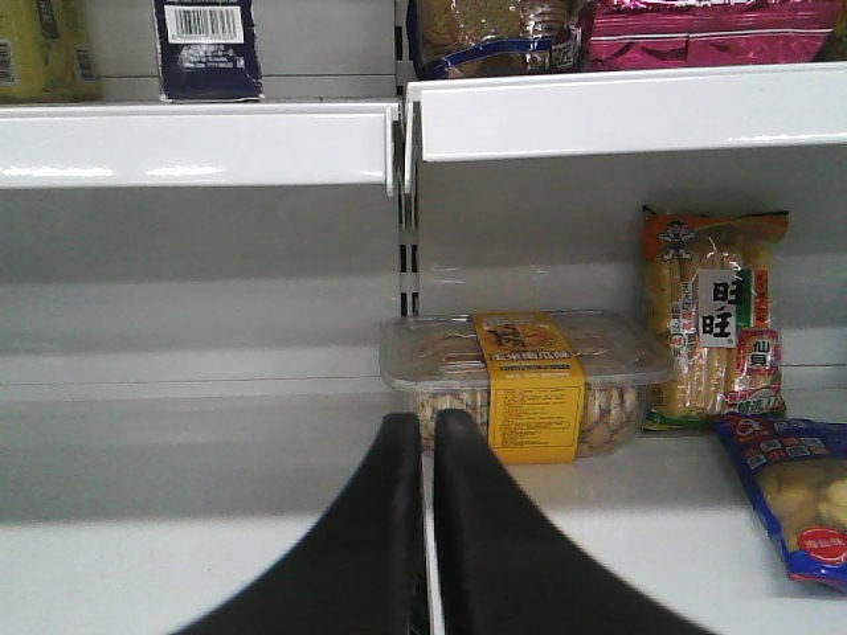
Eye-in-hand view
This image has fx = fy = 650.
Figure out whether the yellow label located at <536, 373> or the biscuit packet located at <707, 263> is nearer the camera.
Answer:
Looks like the yellow label.
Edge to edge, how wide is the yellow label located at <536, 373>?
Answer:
About 7 cm, judging by the image.
